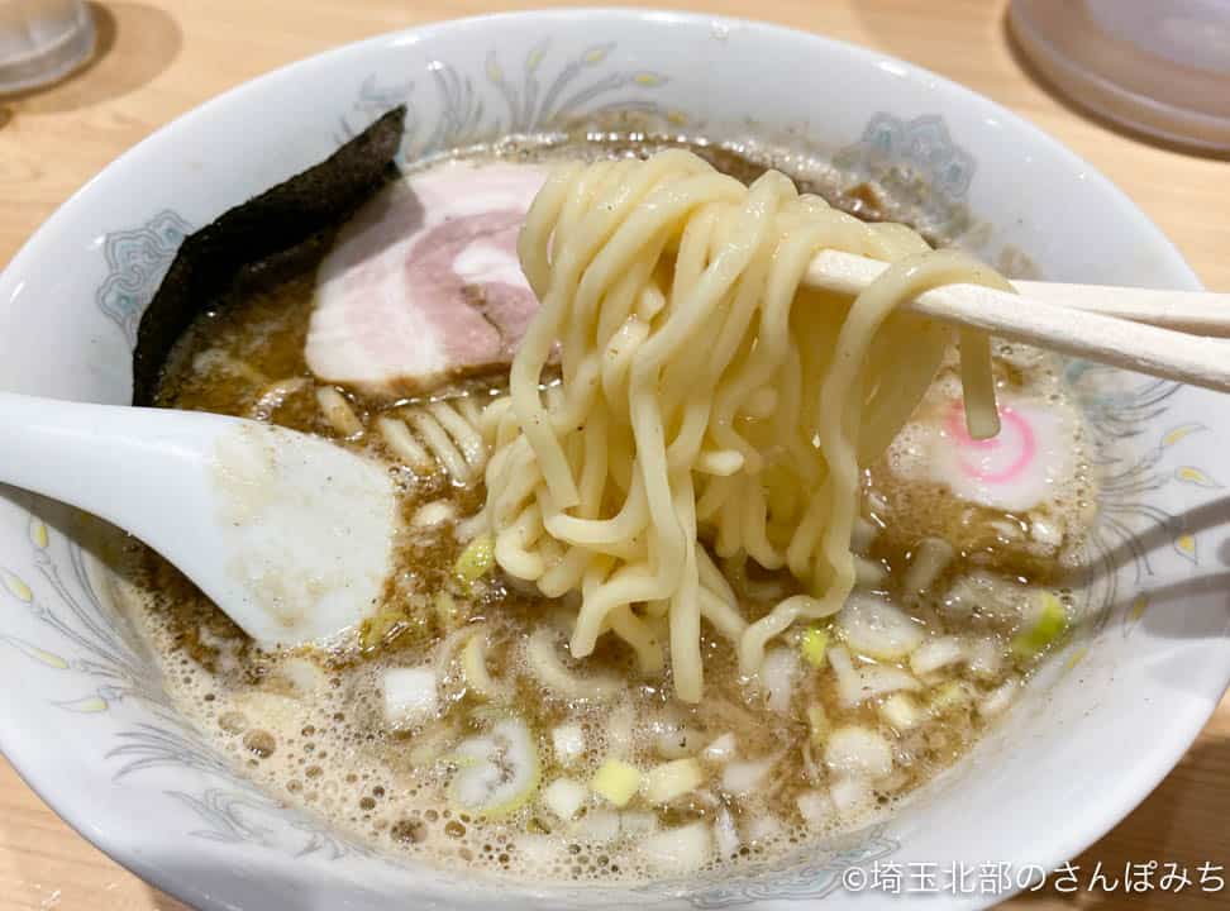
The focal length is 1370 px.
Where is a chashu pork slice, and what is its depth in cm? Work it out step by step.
Location: (427, 282)
Edges: (335, 381), (530, 166)
Apparent size = sqrt((530 - 335)^2 + (381 - 166)^2) = 290 px
True size: about 6.3 cm
Distance = focal length * true size / apparent size = 1370 * 6.3 / 290 = 29.8 cm
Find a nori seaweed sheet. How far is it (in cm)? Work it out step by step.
Location: (262, 242)
Edges: (133, 351), (404, 123)
Apparent size = sqrt((404 - 133)^2 + (351 - 123)^2) = 354 px
True size: about 7.4 cm
Distance = focal length * true size / apparent size = 1370 * 7.4 / 354 = 28.6 cm
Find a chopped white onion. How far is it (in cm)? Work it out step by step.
Location: (496, 769)
Edges: (468, 811), (524, 723)
Apparent size = sqrt((524 - 468)^2 + (811 - 723)^2) = 104 px
True size: about 1.7 cm
Distance = focal length * true size / apparent size = 1370 * 1.7 / 104 = 22.4 cm
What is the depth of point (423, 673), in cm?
23.4
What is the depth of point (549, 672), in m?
0.235
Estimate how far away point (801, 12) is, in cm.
38.2
